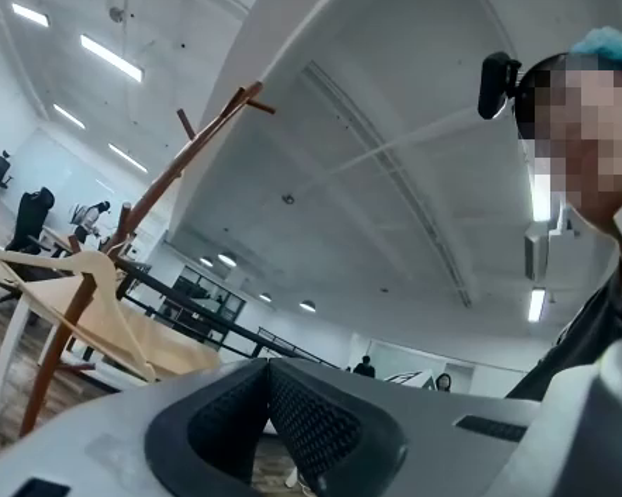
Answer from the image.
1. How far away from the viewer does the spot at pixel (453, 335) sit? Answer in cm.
429.7 cm
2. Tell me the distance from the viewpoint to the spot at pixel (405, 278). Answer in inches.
173.5 in
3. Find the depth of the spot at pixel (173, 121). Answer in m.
3.131 m
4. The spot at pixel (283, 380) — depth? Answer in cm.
8.7 cm
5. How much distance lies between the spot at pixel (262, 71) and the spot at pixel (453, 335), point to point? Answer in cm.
558.3 cm
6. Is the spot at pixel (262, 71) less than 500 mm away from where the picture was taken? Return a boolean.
false
